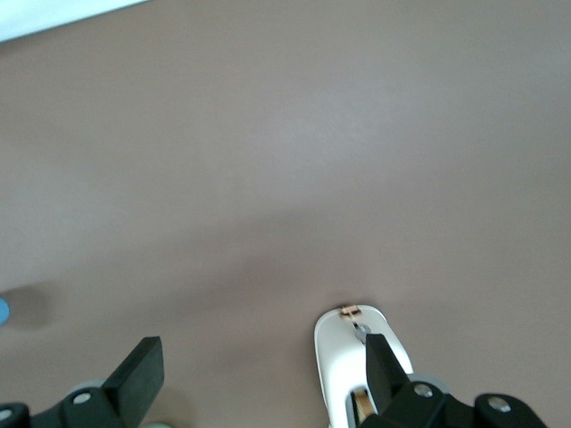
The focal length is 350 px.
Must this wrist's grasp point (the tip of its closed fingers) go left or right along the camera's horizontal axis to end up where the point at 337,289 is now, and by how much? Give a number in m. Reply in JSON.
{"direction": "right", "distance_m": 0.104}

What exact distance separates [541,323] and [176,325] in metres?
0.696

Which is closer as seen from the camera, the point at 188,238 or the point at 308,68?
the point at 308,68

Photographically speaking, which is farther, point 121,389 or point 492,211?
point 492,211

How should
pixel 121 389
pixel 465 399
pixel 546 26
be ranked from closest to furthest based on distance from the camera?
pixel 121 389 < pixel 546 26 < pixel 465 399

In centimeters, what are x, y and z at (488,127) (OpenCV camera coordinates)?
(35.4, -15.4, 60.3)

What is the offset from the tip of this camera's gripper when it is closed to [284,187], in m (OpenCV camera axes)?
(0.004, -0.109, 0.454)

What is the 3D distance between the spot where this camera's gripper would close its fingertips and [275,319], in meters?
0.507

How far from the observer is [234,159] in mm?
611

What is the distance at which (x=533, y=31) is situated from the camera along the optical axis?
1.906ft

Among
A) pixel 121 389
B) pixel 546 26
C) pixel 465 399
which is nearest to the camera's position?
pixel 121 389

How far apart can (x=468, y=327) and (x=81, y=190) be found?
76.4cm

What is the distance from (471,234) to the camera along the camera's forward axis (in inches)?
24.81

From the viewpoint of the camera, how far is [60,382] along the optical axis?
670 millimetres

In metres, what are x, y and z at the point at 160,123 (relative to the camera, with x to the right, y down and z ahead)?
(-0.223, -0.161, 0.602)

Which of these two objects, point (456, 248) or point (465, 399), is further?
point (465, 399)

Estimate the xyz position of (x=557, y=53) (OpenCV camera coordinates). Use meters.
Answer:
(0.460, -0.276, 0.586)

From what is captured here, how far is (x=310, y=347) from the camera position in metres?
0.660

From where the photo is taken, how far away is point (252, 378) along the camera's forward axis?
0.669 metres

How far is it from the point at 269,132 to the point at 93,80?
31.8cm

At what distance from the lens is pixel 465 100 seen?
1.959 feet

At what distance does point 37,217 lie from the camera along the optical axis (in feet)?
2.045

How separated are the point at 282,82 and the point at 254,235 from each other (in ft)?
0.898

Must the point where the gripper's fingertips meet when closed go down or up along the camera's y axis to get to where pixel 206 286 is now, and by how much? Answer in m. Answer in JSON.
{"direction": "down", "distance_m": 0.073}

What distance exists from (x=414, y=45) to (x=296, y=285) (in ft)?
1.545

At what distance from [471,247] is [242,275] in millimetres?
427

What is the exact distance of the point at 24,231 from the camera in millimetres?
627
